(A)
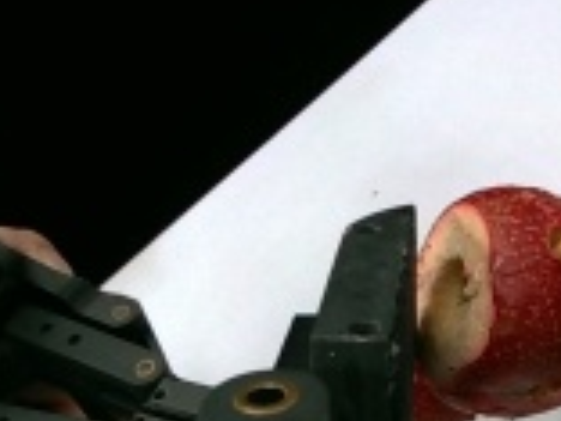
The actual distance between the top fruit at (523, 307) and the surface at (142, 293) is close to 447 millimeters.
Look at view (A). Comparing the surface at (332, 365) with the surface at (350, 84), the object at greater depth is the surface at (350, 84).
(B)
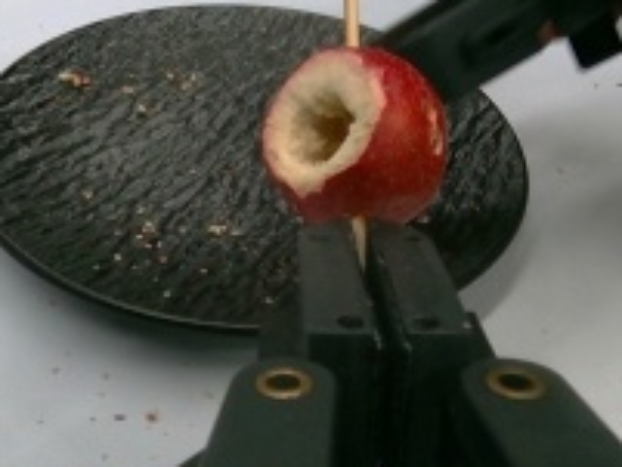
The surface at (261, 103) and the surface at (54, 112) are 86 millimeters apart.
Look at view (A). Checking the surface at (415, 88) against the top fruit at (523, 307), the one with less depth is the top fruit at (523, 307).
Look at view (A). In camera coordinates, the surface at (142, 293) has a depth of 519 millimeters.
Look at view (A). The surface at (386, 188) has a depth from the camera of 400 millimeters.
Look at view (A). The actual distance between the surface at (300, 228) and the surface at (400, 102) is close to 96 millimeters.
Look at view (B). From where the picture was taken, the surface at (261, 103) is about 293 millimeters away.
